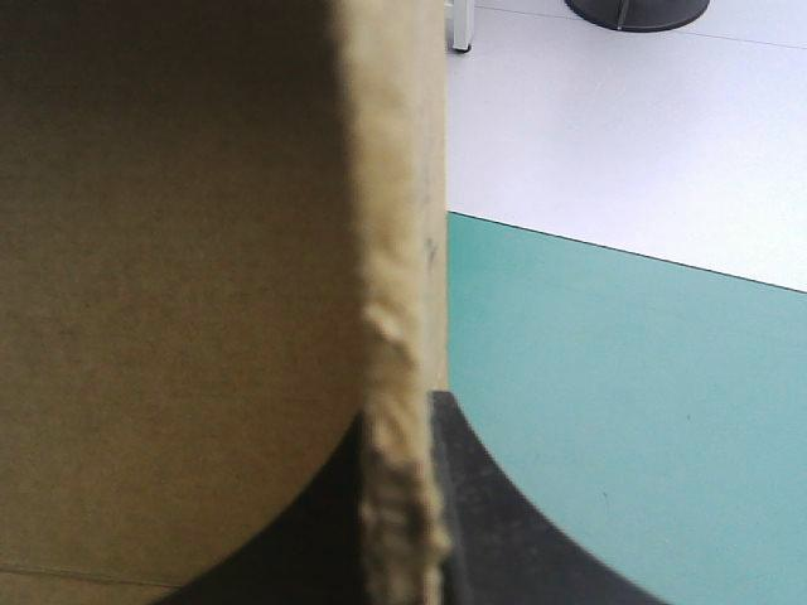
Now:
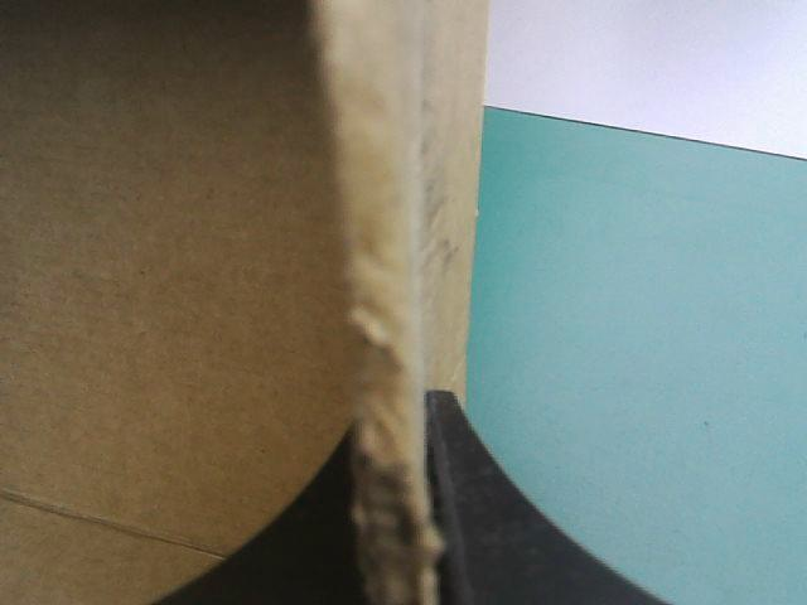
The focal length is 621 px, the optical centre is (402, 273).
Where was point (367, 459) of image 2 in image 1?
on the gripper
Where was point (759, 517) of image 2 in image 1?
[649, 579]
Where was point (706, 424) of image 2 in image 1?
[605, 495]
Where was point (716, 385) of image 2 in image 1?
[614, 460]
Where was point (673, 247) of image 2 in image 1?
[581, 337]
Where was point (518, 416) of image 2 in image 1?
hidden
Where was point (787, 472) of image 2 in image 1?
[672, 539]
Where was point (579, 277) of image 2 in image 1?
[501, 361]
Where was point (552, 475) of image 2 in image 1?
hidden
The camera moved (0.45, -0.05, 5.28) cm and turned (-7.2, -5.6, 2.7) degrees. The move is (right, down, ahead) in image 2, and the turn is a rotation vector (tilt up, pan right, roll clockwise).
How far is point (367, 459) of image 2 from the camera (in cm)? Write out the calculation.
Match in image 1: it moves with the camera, so can't triangulate
Estimated depth ≈ 9.2 cm
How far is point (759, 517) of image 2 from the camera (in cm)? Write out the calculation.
Match in image 1: (649, 579)
Lens distortion: small
With the camera's turn undone = (649, 579) rotated by (7.2, 5.6, -2.7) degrees = (720, 485)
Shift in x = 720 - 759 = -39 px
Pixels from centre = 720 - 402 = 318 px
Depth = (focal length × move right - pixels from centre × move ahead) / shift = (621 × 0.45 - 318 × 5.28) / (-39) = (279.45 - 1679.04) / (-39) = -1399.59 / (-39) = 35.9 cm
